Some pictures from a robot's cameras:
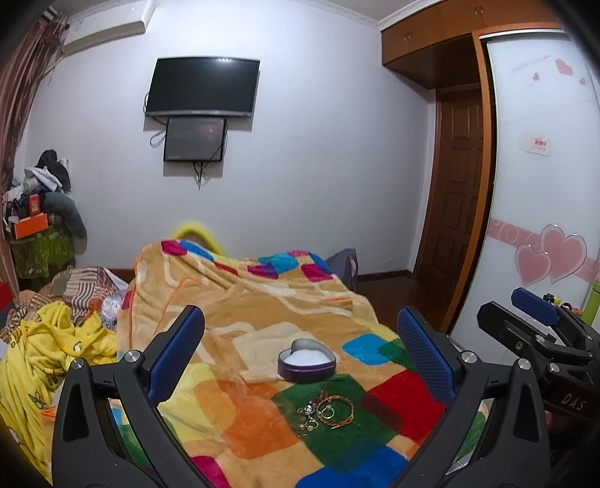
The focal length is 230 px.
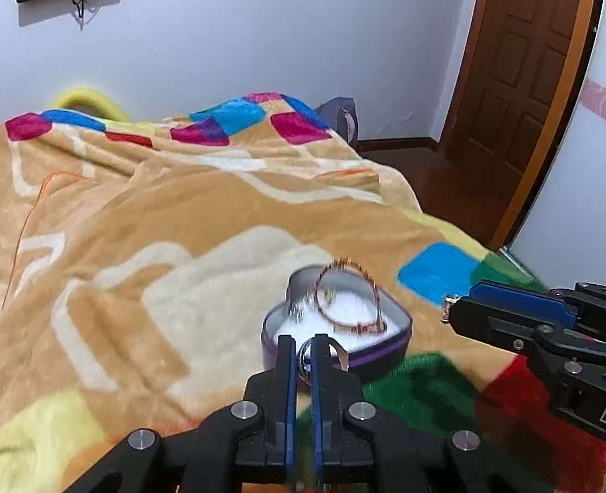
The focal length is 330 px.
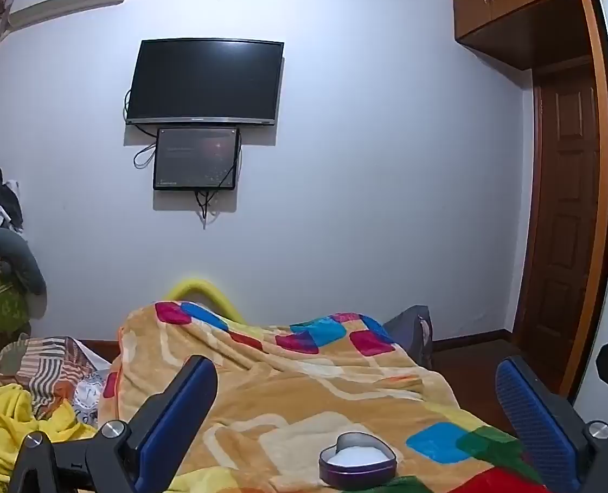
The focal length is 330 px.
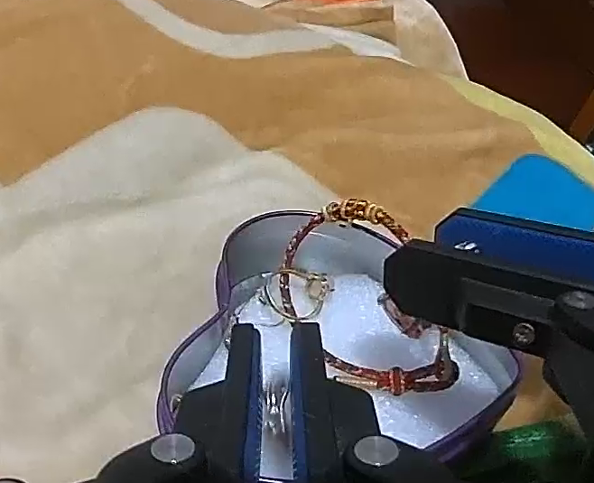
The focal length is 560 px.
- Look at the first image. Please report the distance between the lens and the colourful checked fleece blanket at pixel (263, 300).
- roughly 0.55 meters
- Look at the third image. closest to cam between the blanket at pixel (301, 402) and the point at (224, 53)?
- the blanket at pixel (301, 402)
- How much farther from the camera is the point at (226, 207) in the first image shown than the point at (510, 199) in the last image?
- 1.23 meters
